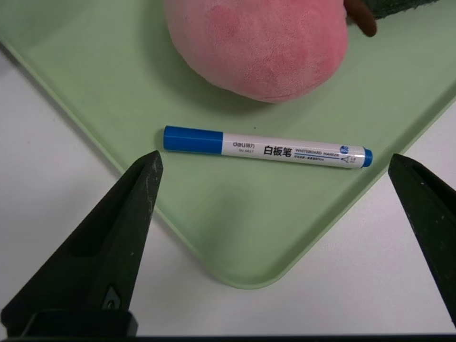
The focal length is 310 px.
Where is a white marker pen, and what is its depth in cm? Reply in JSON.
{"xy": [193, 140], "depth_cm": 20.1}
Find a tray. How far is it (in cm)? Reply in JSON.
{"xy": [248, 209], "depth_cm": 21.4}
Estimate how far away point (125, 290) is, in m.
0.085
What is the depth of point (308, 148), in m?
0.209
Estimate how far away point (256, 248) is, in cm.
21.2
